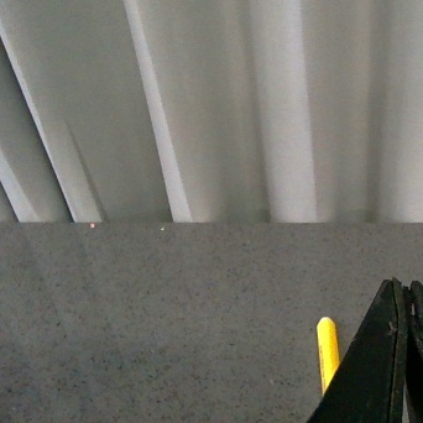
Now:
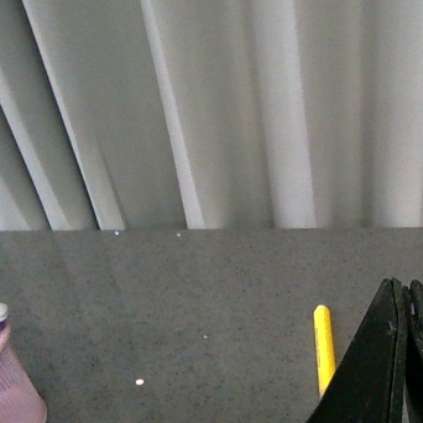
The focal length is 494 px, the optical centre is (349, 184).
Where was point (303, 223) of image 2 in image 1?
[303, 216]
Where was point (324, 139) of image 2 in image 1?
[328, 124]
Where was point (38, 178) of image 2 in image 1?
[0, 165]
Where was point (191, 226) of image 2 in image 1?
[176, 220]
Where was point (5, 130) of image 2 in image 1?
out of view
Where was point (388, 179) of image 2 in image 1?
[399, 170]
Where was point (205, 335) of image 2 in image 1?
[192, 352]
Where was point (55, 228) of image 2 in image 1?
[22, 219]
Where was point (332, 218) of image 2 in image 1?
[335, 211]
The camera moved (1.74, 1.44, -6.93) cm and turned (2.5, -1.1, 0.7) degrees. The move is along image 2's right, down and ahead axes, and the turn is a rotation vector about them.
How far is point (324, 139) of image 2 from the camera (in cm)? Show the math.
Match in image 1: (328, 124)
Lens distortion: small
Corrected for the turn = (328, 124) rotated by (-2.5, 1.1, -0.7) degrees = (337, 146)
Disparity in x = 337 − 324 = 13 px
Pixels from centre = 337 − 349 = -12 px
Depth = (focal length × move right − pixels from centre × move ahead) ÷ disparity = (494 × 1.74 − (-12) × (-6.93)) ÷ 13 = (859.56 − 83.16) ÷ 13 = 776.4 ÷ 13 = 59.7 cm
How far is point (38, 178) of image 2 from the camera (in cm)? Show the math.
Match in image 1: (0, 165)
Lens distortion: too large to triangulate
Depth by eye ≈ 59.4 cm
